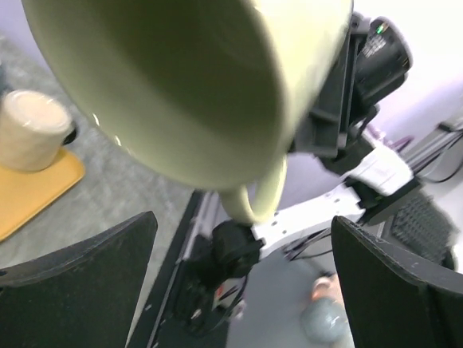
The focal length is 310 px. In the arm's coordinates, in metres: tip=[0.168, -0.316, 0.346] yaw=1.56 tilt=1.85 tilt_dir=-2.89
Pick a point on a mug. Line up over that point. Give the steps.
Mug: pixel (202, 81)
Spot straight below the gripper: (241, 221)
Error right in the image ≈ -0.054 m
Error up in the image ≈ 0.021 m
Image right, in the arm's axes = (cos(yaw), sin(yaw)) = (cos(1.56), sin(1.56)) = (0.011, 1.000)
Image up, in the arm's axes = (-sin(yaw), cos(yaw)) = (-1.000, 0.011)
Move = error right × image right + error up × image up = -0.054 × (0.011, 1.000) + 0.021 × (-1.000, 0.011) = (-0.022, -0.054) m
New position = tip + move = (0.168, -0.316) + (-0.022, -0.054) = (0.146, -0.370) m
Length of the move = √((-0.022)² + (-0.054)²) = 0.058 m
Lined up already (within 0.02 m)? 0.058 ≥ 0.02, so no
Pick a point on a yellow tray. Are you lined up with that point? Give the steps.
Yellow tray: pixel (27, 193)
Spot straight below the gripper: (241, 221)
Error right in the image ≈ -0.143 m
Error up in the image ≈ 0.252 m
Image right, in the arm's axes = (cos(yaw), sin(yaw)) = (cos(1.56), sin(1.56)) = (0.011, 1.000)
Image up, in the arm's axes = (-sin(yaw), cos(yaw)) = (-1.000, 0.011)
Move = error right × image right + error up × image up = -0.143 × (0.011, 1.000) + 0.252 × (-1.000, 0.011) = (-0.254, -0.140) m
New position = tip + move = (0.168, -0.316) + (-0.254, -0.140) = (-0.086, -0.456) m
Length of the move = √((-0.254)² + (-0.140)²) = 0.290 m
Lined up (within 0.02 m)? 0.290 ≥ 0.02, so no
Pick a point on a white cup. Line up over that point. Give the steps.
White cup: pixel (34, 121)
Spot straight below the gripper: (241, 221)
Error right in the image ≈ -0.189 m
Error up in the image ≈ 0.280 m
Image right, in the arm's axes = (cos(yaw), sin(yaw)) = (cos(1.56), sin(1.56)) = (0.011, 1.000)
Image up, in the arm's axes = (-sin(yaw), cos(yaw)) = (-1.000, 0.011)
Move = error right × image right + error up × image up = -0.189 × (0.011, 1.000) + 0.280 × (-1.000, 0.011) = (-0.282, -0.186) m
New position = tip + move = (0.168, -0.316) + (-0.282, -0.186) = (-0.114, -0.502) m
Length of the move = √((-0.282)² + (-0.186)²) = 0.338 m
Lined up already (within 0.02 m)? 0.338 ≥ 0.02, so no
